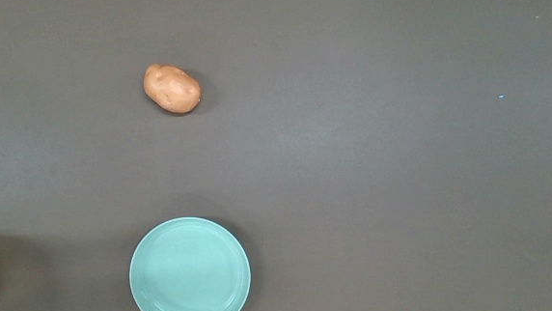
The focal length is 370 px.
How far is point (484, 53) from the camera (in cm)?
61.3
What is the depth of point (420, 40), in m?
0.612
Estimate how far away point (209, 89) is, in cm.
61.8
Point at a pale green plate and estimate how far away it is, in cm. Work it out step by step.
Position in the image: (190, 275)
Edges: (129, 276), (250, 276)
Apparent size = 250 - 129 = 121 px
Physical size ~ 19.9 cm
Distance from the camera = focal length * physical size / apparent size = 370 * 19.9 / 121 = 60.9 cm
